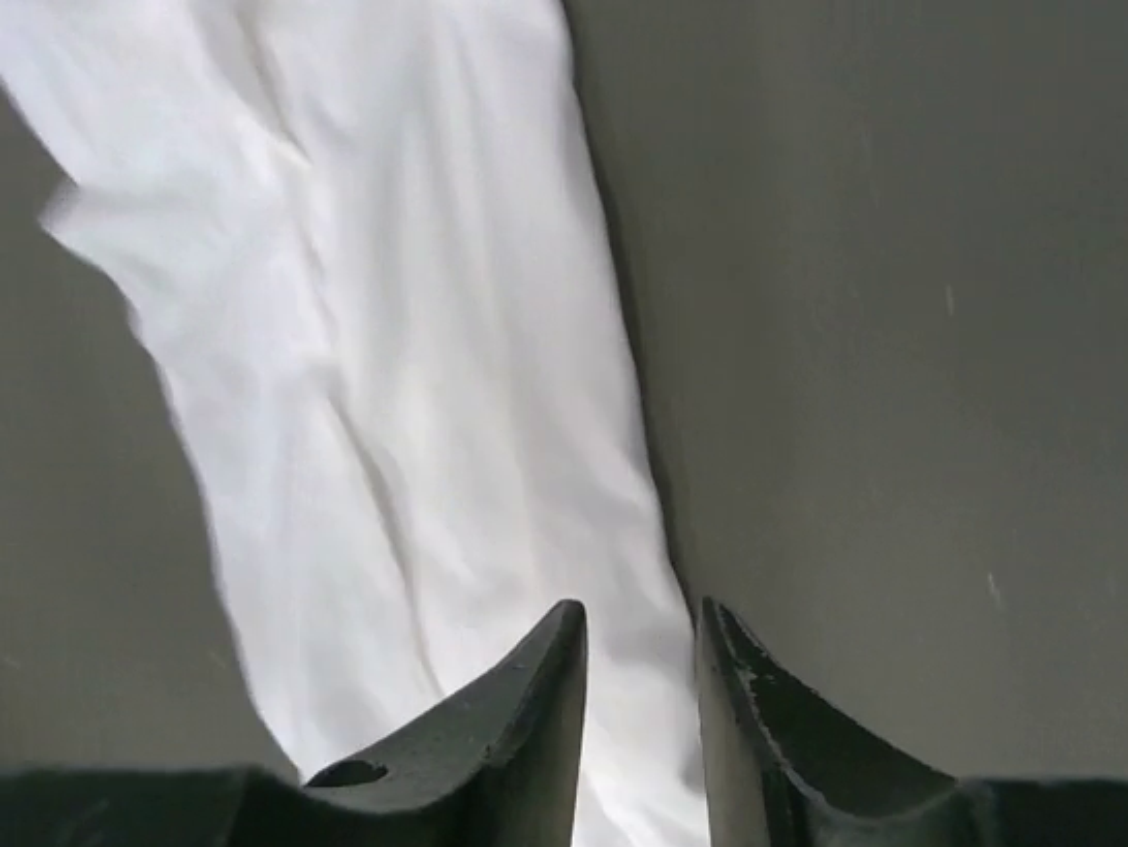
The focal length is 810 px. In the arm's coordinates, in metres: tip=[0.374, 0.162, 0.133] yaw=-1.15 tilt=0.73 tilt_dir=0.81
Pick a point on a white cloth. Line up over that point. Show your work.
White cloth: pixel (337, 205)
Where the gripper would land: (762, 496)
Error right in the picture ≈ -0.145 m
Error up in the picture ≈ 0.091 m
Picture right, in the arm's axes = (cos(yaw), sin(yaw)) = (cos(-1.15), sin(-1.15)) = (0.408, -0.913)
Picture up, in the arm's axes = (-sin(yaw), cos(yaw)) = (0.913, 0.408)
Move = error right · picture right + error up · picture up = -0.145 · (0.408, -0.913) + 0.091 · (0.913, 0.408) = (0.024, 0.170) m
Target = tip + move = (0.374, 0.162) + (0.024, 0.170) = (0.398, 0.332) m
Length of the move = √(0.024² + 0.170²) = 0.172 m
Lined up before moving (within 0.02 m)? 0.172 ≥ 0.02, so no
